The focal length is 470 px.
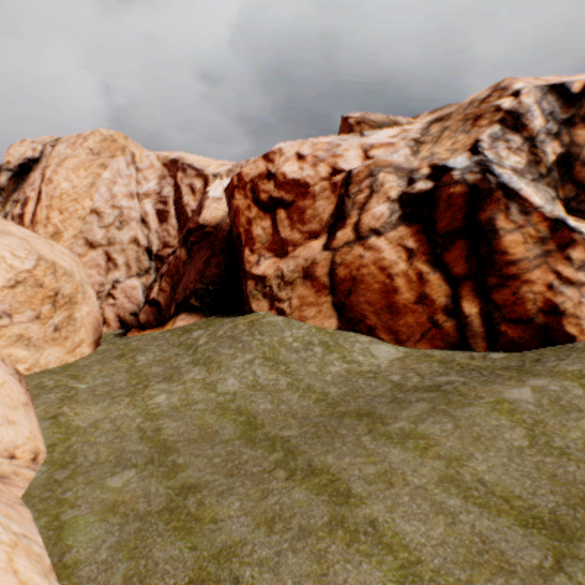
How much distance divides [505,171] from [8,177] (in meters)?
75.2

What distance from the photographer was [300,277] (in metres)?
26.3

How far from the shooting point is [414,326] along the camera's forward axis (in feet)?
76.8

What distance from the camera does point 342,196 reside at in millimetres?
26937

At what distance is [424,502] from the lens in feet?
35.6

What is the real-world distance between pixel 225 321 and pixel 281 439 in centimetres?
1451

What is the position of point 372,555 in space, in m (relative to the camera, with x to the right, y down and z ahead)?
(1.54, 5.17, 9.26)

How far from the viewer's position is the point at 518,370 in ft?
58.4

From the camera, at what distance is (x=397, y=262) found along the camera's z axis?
941 inches

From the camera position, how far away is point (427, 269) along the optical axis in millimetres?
23270

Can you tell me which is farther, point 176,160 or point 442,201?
point 176,160

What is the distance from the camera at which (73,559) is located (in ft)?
32.5

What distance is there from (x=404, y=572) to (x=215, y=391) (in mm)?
12389

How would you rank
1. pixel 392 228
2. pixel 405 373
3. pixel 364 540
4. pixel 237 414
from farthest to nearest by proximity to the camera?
pixel 392 228, pixel 405 373, pixel 237 414, pixel 364 540

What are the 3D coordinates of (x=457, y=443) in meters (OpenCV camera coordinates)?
(4.49, 4.18, 13.22)

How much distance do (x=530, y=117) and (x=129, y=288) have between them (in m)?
44.0

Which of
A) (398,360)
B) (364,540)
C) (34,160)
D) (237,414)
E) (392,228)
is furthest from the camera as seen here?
(34,160)

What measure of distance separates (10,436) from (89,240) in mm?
49254

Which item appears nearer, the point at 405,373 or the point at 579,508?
the point at 579,508

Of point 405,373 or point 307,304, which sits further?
point 307,304

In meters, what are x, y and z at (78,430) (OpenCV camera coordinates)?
(-8.01, 5.15, 16.77)

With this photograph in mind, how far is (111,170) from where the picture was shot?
62191 mm

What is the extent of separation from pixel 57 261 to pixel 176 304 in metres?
10.4
